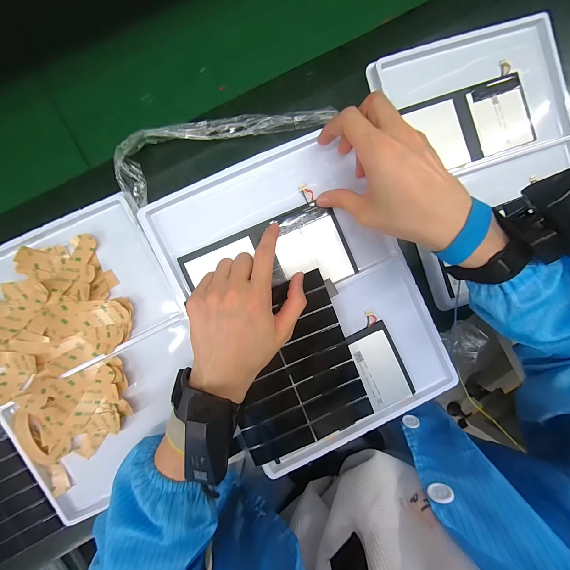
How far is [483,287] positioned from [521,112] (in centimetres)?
29.1

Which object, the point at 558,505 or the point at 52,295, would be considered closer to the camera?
the point at 558,505

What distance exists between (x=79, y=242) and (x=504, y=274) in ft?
1.39

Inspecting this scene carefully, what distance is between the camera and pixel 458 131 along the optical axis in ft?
1.13

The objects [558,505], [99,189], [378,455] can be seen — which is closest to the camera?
[558,505]

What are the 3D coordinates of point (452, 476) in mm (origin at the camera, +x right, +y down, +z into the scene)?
(149, 171, 238)

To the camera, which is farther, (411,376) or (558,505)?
(411,376)

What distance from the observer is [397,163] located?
208mm

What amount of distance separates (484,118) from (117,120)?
0.46 metres

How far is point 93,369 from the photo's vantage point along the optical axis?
30.5cm

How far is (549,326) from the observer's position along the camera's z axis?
22.3cm

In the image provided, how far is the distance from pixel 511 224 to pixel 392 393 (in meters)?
0.20

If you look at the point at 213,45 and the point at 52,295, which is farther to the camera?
the point at 213,45

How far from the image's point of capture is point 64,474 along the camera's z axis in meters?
0.31

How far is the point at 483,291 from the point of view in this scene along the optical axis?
237mm

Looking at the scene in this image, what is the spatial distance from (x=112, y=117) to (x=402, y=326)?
427mm

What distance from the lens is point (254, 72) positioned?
351 millimetres

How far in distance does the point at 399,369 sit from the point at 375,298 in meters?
0.09

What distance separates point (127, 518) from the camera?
0.767ft

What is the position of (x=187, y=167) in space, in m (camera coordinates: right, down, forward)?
(-0.119, -0.143, 0.324)

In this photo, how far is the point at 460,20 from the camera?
36.7cm

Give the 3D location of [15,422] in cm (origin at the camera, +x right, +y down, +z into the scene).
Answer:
(-30.4, 15.5, 30.0)

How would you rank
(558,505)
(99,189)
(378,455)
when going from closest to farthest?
(558,505) → (378,455) → (99,189)
